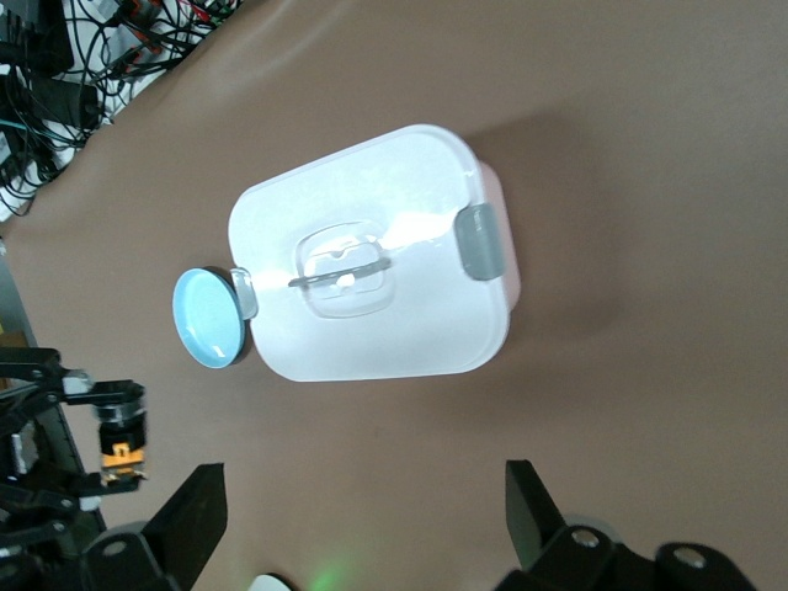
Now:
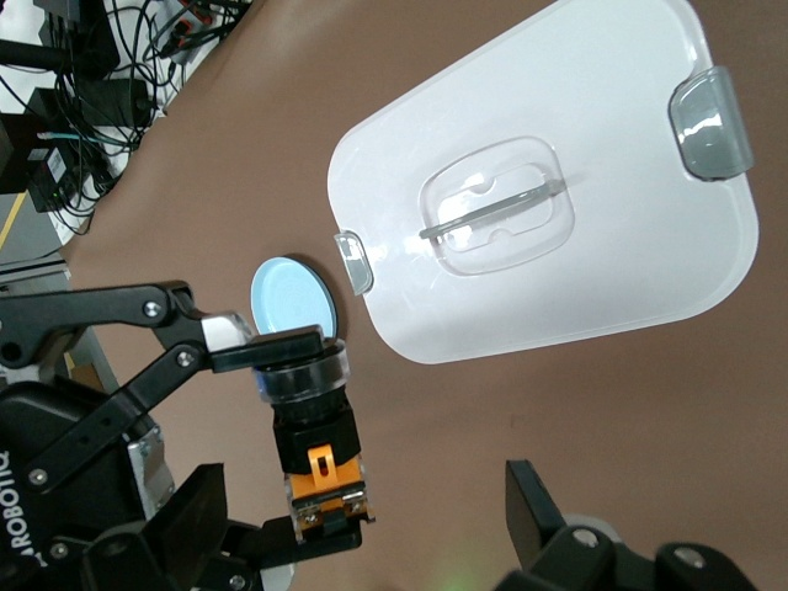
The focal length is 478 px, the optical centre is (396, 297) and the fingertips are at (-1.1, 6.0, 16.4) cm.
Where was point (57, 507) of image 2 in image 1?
out of view
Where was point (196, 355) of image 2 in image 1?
[58, 396]
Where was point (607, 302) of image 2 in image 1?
[414, 352]
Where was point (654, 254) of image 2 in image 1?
[443, 323]
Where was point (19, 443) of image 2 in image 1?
out of view
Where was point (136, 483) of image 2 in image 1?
[15, 454]
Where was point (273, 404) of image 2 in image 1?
[100, 421]
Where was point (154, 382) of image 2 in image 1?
[32, 408]
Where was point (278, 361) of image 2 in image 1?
[104, 402]
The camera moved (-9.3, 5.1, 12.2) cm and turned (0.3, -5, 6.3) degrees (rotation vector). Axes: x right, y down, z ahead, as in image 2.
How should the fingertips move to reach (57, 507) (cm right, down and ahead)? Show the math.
In image 1: out of view, so can't triangulate
Depth by eye ≈ 19.4 cm
Right of the camera ≈ -14.0 cm
Down from the camera ≈ 8.7 cm
From the fingertips = (right, down, depth) − fingertips = (-14.0, 8.7, 19.4) − (-1.1, 6.0, 16.4) = (-12.9, 2.7, 3.0) cm
If I closed now, would that point be between the fingertips? no
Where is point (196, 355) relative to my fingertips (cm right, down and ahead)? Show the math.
In image 1: (58, 396)
Lens distortion: too large to triangulate
Depth by eye ≈ 18.7 cm
Right of the camera = (x − centre x) × depth / focal length = (196 − 396) × 18.7 / 478 = -7.8 cm
Down from the camera = (y − centre y) × depth / focal length = (355 − 297) × 18.7 / 478 = 2.3 cm
From the fingertips = (right, down, depth) − fingertips = (-7.8, 2.3, 18.7) − (-1.1, 6.0, 16.4) = (-6.7, -3.7, 2.3) cm
If I closed now, would that point be between the fingertips? no
